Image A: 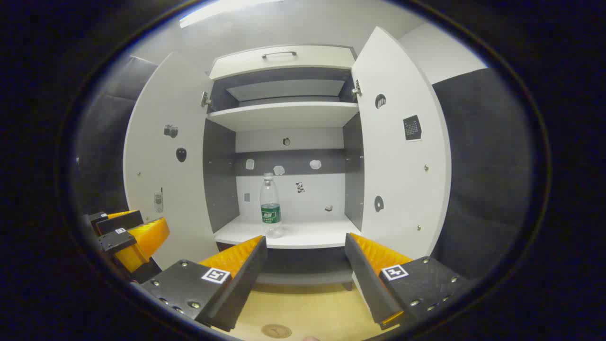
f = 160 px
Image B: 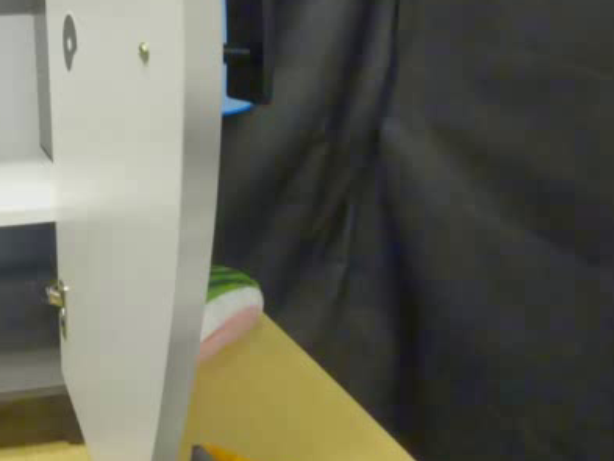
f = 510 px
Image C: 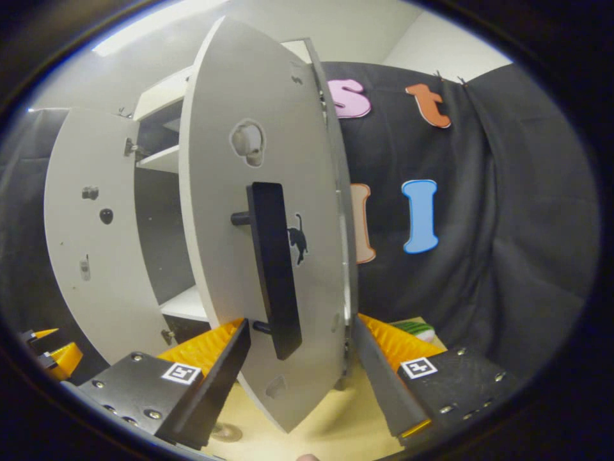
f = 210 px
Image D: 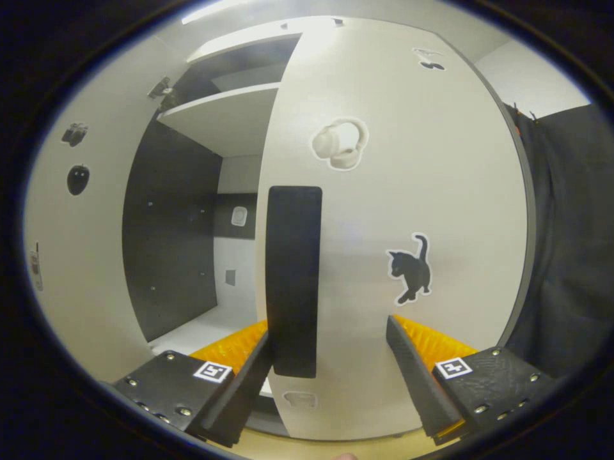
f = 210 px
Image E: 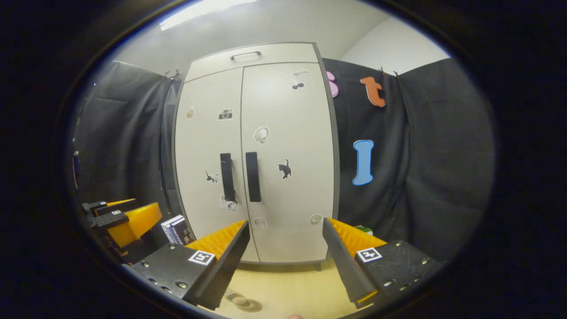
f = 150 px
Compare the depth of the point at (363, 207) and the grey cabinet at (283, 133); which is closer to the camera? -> The grey cabinet at (283, 133)
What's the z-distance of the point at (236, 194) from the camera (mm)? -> Approx. 384 mm
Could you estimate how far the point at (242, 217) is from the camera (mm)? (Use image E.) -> Approx. 392 mm
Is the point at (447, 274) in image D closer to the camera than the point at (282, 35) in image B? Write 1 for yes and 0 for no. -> 1
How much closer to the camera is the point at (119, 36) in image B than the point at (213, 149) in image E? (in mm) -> 166 mm
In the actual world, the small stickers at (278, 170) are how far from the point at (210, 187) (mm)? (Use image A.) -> Approx. 304 mm
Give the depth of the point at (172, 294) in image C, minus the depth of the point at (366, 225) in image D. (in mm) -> 351 mm
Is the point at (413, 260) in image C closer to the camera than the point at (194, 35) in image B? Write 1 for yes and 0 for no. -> 0
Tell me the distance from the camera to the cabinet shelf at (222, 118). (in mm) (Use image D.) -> Approx. 284 mm
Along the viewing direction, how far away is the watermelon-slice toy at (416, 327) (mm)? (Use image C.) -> Approx. 491 mm
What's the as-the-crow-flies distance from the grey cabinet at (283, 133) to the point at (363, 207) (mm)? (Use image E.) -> Approx. 769 mm
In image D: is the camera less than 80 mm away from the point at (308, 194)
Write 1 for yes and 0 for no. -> 0
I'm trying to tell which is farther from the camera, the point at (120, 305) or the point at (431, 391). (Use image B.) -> The point at (431, 391)
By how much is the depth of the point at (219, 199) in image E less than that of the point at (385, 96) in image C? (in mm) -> 195 mm
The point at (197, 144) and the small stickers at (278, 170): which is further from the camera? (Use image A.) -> The small stickers at (278, 170)
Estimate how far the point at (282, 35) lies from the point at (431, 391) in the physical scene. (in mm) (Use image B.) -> Approx. 885 mm
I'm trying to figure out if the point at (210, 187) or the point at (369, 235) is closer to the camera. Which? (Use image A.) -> The point at (369, 235)
